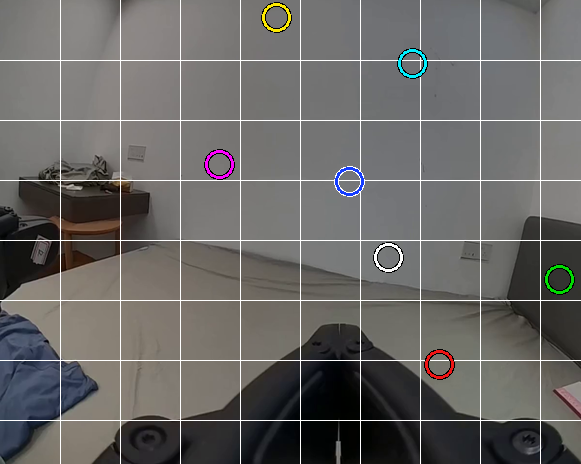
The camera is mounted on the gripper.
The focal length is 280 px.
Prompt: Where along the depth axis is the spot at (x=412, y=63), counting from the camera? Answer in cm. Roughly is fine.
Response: 118

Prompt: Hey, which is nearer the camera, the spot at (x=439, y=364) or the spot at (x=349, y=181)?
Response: spot at (x=439, y=364)

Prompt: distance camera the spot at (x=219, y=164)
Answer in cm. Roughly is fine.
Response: 154

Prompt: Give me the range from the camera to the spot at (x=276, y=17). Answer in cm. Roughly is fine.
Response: 132

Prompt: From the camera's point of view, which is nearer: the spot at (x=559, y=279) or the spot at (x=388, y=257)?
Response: spot at (x=559, y=279)

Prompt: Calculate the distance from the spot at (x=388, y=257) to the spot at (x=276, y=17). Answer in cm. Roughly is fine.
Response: 155

